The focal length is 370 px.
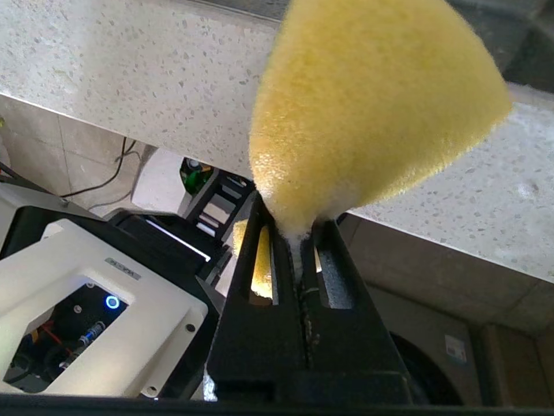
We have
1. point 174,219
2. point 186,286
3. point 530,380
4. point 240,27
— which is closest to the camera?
point 240,27

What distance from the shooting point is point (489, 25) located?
0.35 metres

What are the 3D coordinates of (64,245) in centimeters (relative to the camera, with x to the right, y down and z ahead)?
(-21.5, 3.7, 36.0)

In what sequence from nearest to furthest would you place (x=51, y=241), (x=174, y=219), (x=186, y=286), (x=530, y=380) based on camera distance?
1. (x=51, y=241)
2. (x=186, y=286)
3. (x=174, y=219)
4. (x=530, y=380)

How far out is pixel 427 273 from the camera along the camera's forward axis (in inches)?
50.73

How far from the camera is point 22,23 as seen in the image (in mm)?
247

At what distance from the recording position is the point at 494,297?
50.24 inches

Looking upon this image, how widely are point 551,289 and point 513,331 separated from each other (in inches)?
7.76

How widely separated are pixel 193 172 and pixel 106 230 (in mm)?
660

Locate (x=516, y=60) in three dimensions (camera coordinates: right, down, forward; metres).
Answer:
(0.214, -0.132, 0.348)

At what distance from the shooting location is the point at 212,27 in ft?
0.71

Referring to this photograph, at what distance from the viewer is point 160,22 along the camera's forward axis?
223mm

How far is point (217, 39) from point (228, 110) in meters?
0.04

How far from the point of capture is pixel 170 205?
3.732 feet

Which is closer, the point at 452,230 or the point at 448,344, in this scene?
the point at 452,230

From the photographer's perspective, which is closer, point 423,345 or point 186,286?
point 186,286

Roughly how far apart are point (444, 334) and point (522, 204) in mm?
1232

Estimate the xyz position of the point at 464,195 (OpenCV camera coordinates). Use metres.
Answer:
(0.112, -0.008, 0.231)

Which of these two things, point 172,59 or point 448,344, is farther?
point 448,344

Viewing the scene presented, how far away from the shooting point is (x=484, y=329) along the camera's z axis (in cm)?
133.2

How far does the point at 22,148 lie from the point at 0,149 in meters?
0.10

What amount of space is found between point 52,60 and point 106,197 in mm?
1405

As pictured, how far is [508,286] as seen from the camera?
1.24 m
